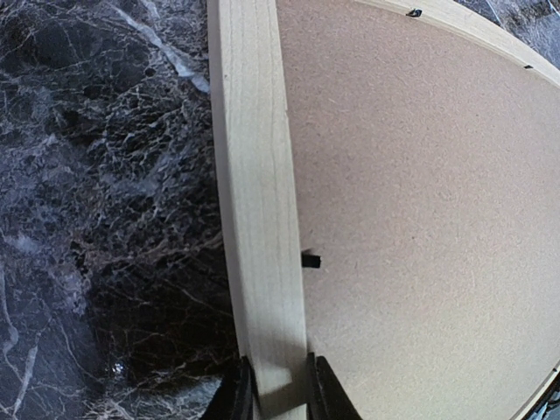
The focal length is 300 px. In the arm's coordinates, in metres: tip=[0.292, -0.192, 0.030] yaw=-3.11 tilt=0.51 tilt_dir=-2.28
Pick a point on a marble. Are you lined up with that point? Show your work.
Marble: pixel (117, 319)
Going straight down, the gripper lands at: (279, 370)
Gap right in the image ≈ -0.052 m
Gap up in the image ≈ 0.017 m
Image right, in the arm's axes = (cos(yaw), sin(yaw)) = (cos(-3.11), sin(-3.11)) = (-1.000, -0.032)
Image up, in the arm's axes = (-sin(yaw), cos(yaw)) = (0.032, -1.000)
Move = gap right × image right + gap up × image up = -0.052 × (-1.000, -0.032) + 0.017 × (0.032, -1.000) = (0.053, -0.015) m
New position = tip + move = (0.292, -0.192) + (0.053, -0.015) = (0.345, -0.207) m
Distance to move = √(0.053² + (-0.015)²) = 0.055 m
Lined up (within 0.02 m)? 0.055 ≥ 0.02, so no
